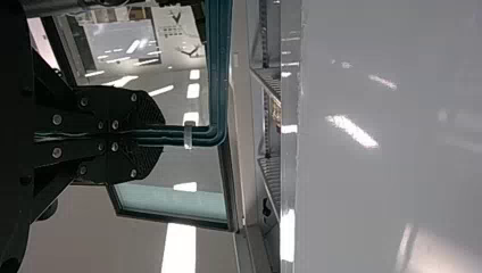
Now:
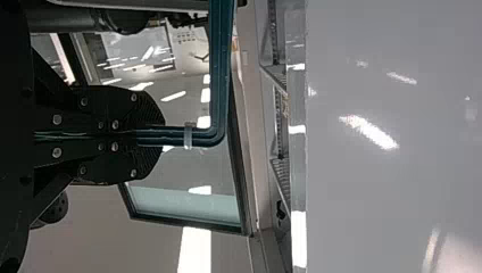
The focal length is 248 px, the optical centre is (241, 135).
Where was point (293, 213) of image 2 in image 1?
[283, 210]
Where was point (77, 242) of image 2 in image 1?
[59, 239]
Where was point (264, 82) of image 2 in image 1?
[253, 84]
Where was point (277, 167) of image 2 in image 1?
[265, 166]
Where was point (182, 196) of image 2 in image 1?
[168, 193]
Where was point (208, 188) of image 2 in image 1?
[193, 185]
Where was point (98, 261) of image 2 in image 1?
[80, 258]
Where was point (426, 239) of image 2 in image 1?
[400, 233]
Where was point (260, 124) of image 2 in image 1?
[249, 124]
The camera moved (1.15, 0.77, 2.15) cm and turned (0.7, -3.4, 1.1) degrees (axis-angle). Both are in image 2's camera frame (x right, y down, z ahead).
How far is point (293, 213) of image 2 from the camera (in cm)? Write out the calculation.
In image 1: (283, 210)
Lens distortion: small
Without the rotation = (283, 210) rotated by (-0.7, 3.4, -1.1) degrees = (300, 213)
Disparity in x = 300 - 293 = 7 px, too small to triangulate
Depth ≈ 23.5 cm
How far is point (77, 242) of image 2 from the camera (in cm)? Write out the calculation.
In image 1: (59, 239)
Lens distortion: small
Without the rotation = (59, 239) rotated by (-0.7, 3.4, -1.1) degrees = (82, 242)
Disparity in x = 82 - 77 = 5 px, too small to triangulate
Depth ≈ 152.4 cm
